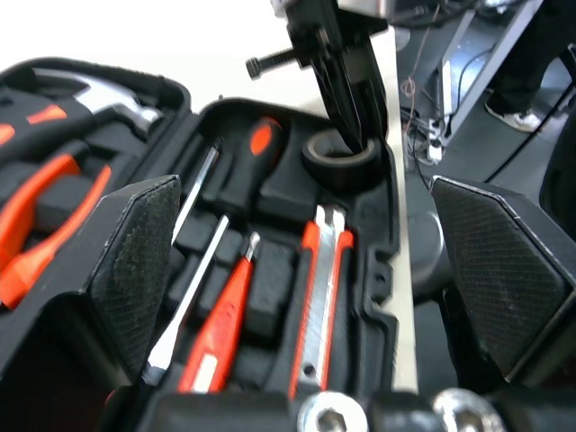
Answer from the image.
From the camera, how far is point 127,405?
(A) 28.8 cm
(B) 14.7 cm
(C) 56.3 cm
B
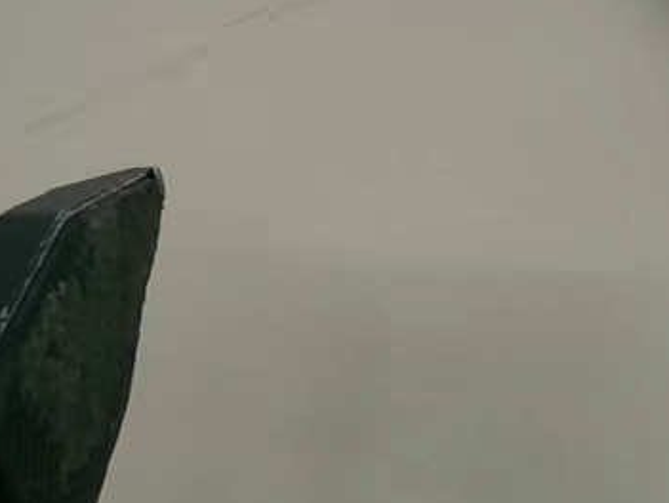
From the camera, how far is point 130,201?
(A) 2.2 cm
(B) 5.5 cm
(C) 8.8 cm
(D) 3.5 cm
C
